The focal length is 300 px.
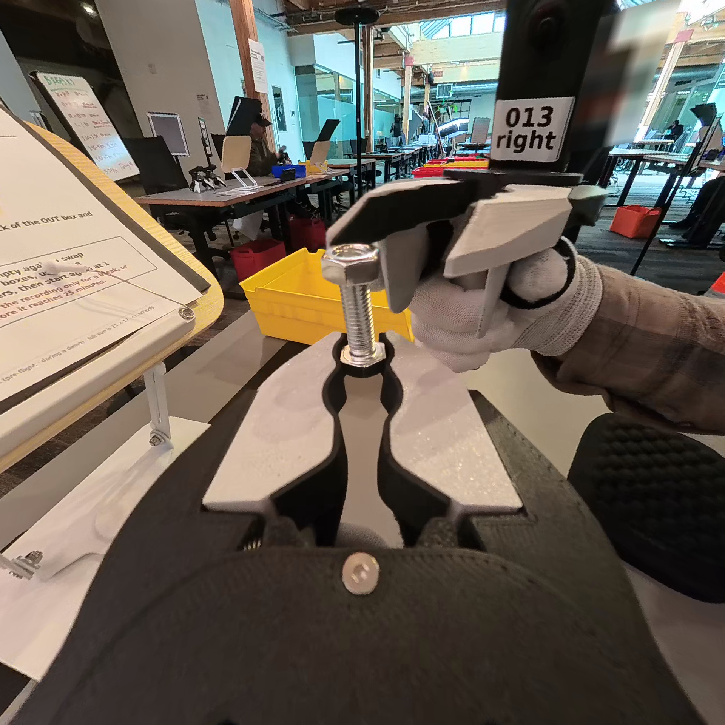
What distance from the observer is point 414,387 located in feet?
0.310

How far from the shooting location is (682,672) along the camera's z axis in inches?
8.07

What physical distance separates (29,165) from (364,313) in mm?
337

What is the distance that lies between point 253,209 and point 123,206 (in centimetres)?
233.8

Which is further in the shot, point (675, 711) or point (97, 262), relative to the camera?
point (97, 262)

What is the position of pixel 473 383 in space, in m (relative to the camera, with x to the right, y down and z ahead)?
(0.162, 0.031, 0.445)

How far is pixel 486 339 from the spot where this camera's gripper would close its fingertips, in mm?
86

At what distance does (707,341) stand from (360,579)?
1.029ft

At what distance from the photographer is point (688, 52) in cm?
485.4

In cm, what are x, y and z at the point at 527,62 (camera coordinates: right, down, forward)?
(8.3, -15.1, 15.3)

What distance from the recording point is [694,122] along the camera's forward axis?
15.671 feet

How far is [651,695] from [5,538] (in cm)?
46.3

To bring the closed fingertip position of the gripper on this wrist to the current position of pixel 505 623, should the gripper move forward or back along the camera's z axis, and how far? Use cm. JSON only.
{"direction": "back", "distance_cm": 9.9}

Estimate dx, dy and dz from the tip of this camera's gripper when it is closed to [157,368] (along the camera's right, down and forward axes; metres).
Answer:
(-0.188, 0.016, 0.135)

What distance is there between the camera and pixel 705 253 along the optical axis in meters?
3.067

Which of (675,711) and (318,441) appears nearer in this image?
(675,711)

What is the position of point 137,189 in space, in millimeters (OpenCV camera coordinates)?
(-3042, -2342, 4115)

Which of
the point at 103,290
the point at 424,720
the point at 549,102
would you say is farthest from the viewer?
the point at 103,290

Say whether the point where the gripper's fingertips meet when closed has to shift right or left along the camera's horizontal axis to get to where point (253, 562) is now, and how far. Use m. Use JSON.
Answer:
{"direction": "left", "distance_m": 0.018}

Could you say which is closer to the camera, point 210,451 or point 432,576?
point 432,576

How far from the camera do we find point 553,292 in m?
0.144

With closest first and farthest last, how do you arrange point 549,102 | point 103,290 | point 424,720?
point 424,720, point 549,102, point 103,290

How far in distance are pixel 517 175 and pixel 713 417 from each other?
0.266 metres

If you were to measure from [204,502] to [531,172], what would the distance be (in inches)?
7.70

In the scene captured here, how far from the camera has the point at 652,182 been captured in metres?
4.903

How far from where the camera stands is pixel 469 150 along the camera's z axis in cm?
419.8

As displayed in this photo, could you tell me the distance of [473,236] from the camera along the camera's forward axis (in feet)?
0.274
